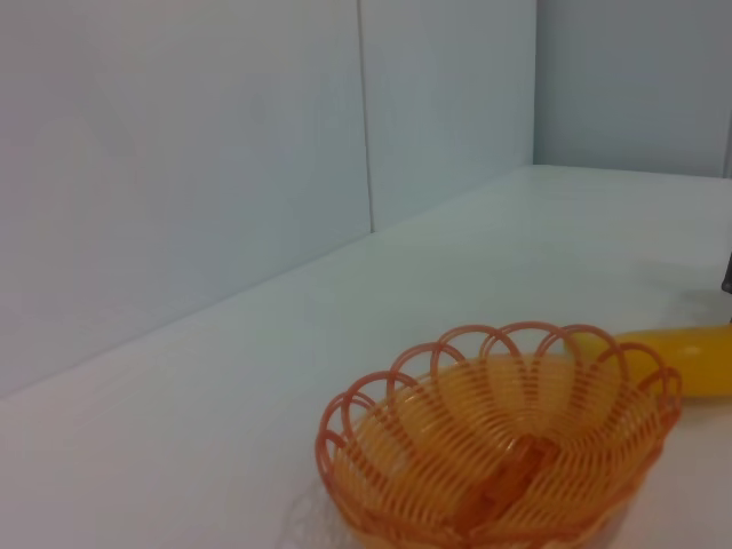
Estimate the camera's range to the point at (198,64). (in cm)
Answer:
48.3
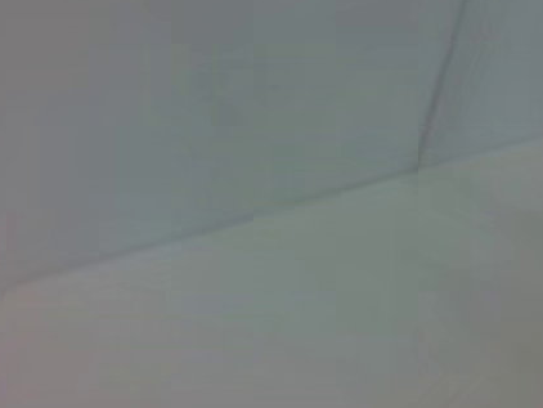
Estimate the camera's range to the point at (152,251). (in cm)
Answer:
43.9
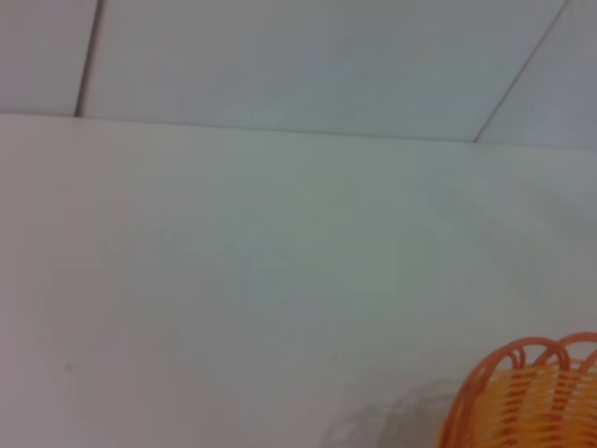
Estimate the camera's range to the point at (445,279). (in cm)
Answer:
34.9
